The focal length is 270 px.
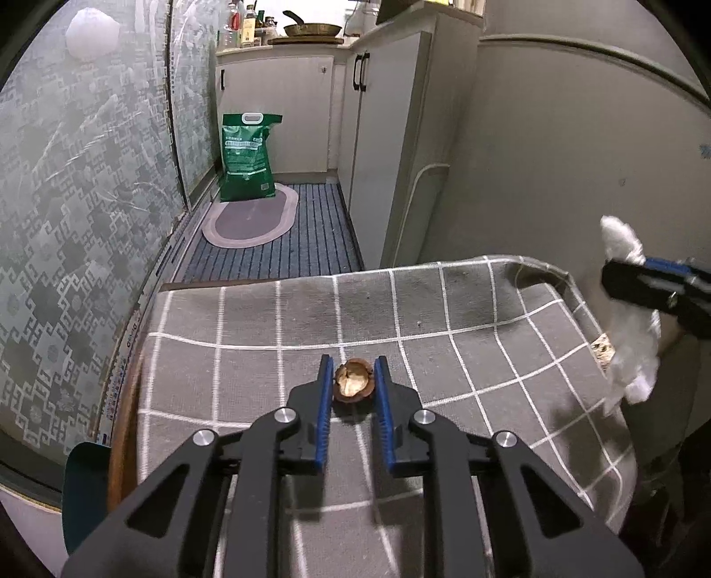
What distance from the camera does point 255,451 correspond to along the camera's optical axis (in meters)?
0.061

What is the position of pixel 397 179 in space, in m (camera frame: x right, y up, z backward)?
(0.081, 0.212, -0.467)

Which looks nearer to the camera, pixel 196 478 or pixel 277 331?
pixel 196 478

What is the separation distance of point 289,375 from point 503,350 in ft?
0.415

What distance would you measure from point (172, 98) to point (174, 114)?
0.183ft

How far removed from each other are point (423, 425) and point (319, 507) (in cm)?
5.9

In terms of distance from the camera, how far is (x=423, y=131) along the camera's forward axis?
1.282ft

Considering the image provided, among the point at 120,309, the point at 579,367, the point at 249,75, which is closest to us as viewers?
the point at 579,367

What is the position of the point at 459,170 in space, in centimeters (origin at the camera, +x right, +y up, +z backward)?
(16.8, 19.5, -37.4)

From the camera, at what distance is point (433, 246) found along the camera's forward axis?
498mm

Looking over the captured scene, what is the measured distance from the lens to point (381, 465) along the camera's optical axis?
0.101m

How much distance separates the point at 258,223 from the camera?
1.019 metres

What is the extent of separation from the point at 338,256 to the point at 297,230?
0.220m

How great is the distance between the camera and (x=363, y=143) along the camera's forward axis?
2.313 ft

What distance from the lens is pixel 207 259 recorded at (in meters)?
0.849

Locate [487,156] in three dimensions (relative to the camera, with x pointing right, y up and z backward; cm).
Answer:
(17.9, 18.4, -29.7)

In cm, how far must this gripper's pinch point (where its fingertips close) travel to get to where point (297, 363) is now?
2.8

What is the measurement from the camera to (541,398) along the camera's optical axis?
122mm

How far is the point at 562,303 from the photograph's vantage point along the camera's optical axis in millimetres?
162

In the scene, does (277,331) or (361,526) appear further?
(277,331)

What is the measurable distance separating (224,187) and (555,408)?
52.61 inches

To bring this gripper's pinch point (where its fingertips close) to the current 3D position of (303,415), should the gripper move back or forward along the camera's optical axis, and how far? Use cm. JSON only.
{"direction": "back", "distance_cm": 4.8}

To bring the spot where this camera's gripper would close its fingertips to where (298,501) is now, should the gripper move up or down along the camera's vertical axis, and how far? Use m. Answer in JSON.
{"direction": "down", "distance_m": 0.049}

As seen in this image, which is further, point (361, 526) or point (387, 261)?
point (387, 261)

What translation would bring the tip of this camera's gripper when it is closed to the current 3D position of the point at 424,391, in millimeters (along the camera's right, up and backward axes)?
(37, -14, 1)

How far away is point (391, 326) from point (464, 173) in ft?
1.074

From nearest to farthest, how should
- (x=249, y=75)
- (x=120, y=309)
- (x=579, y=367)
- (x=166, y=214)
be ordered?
(x=579, y=367)
(x=120, y=309)
(x=166, y=214)
(x=249, y=75)
